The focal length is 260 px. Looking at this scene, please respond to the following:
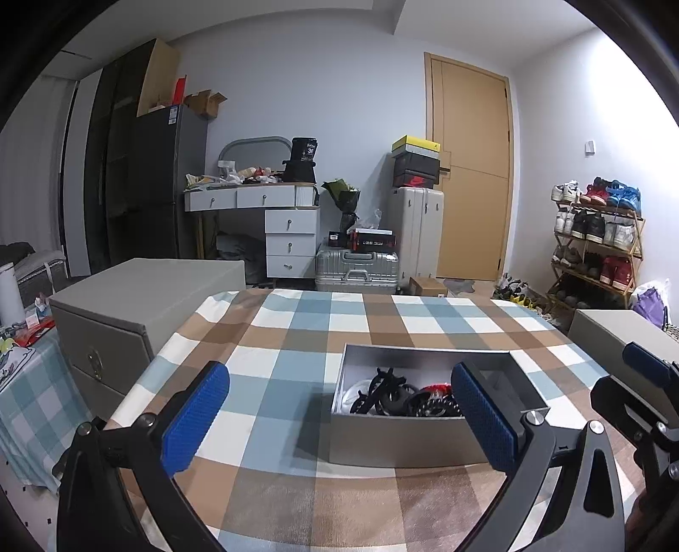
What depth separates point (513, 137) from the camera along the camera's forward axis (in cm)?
175.5

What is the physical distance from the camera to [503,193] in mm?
1965

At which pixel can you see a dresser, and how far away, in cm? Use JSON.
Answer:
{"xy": [271, 221], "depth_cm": 161.1}

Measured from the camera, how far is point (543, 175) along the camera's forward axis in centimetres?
153.4

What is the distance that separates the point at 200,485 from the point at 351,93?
2.358m

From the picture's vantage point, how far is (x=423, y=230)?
1.596 meters

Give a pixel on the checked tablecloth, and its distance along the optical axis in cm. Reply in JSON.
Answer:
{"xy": [297, 340], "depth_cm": 37.3}

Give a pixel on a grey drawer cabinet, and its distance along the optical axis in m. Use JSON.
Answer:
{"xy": [127, 306], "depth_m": 0.324}

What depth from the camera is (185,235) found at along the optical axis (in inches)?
66.20

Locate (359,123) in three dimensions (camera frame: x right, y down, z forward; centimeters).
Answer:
(15.6, -133.7, 179.1)

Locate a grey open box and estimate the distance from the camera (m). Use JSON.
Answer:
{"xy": [407, 442], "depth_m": 0.164}

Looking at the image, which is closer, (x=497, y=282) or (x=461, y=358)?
(x=461, y=358)

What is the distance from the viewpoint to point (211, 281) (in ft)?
1.516

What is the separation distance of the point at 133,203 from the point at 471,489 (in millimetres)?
2375

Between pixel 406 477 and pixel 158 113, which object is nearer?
pixel 406 477

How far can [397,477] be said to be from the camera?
168mm

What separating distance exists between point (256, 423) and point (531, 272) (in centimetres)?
238.4

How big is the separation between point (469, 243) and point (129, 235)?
2966mm

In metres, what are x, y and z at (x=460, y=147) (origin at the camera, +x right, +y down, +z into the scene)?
(1.045, -1.242, 1.849)

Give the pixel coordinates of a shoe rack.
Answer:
(593, 246)

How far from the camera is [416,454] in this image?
0.553 ft

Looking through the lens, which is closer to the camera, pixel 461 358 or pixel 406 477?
pixel 406 477
